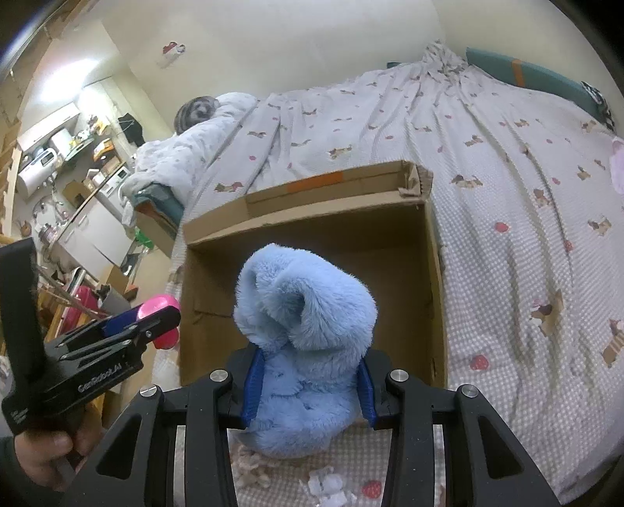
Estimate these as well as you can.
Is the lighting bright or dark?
The scene is brightly lit.
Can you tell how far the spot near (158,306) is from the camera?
Around 17.6 centimeters.
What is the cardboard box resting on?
A bed with a patterned cover
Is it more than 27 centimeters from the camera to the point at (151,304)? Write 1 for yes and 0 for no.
0
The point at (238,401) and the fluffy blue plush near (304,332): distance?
Around 3.5 centimeters.
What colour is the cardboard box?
Brown
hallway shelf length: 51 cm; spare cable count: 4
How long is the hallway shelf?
51 cm
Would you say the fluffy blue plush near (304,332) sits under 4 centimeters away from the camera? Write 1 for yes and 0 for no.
0
